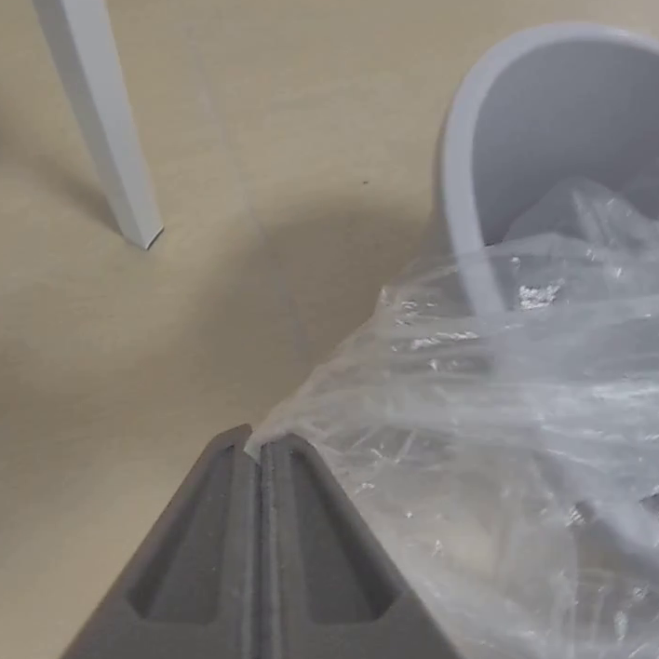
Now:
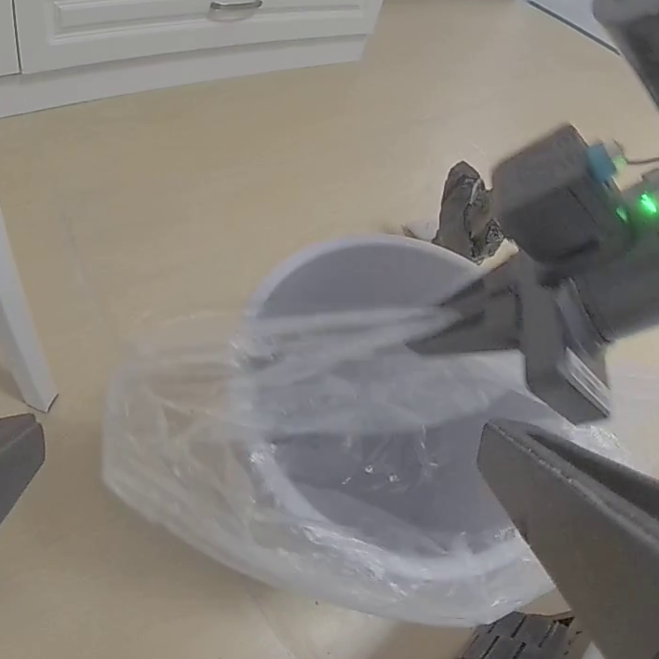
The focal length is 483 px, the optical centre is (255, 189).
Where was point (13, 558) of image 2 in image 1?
[79, 421]
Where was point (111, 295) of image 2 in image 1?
[239, 121]
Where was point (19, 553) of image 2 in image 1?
[87, 415]
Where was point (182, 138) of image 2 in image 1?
out of view
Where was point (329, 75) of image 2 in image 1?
out of view
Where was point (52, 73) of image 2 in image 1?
out of view
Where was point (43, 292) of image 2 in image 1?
[158, 112]
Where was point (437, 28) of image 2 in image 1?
out of view
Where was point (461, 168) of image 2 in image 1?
out of view
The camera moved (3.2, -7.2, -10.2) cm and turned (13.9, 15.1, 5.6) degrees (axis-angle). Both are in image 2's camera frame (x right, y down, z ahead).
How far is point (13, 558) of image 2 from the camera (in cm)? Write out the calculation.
In image 1: (79, 421)
Lens distortion: too large to triangulate
Depth by eye: about 32.2 cm
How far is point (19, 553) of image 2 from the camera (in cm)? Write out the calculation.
In image 1: (87, 415)
Lens distortion: too large to triangulate
Depth by eye: about 32.7 cm
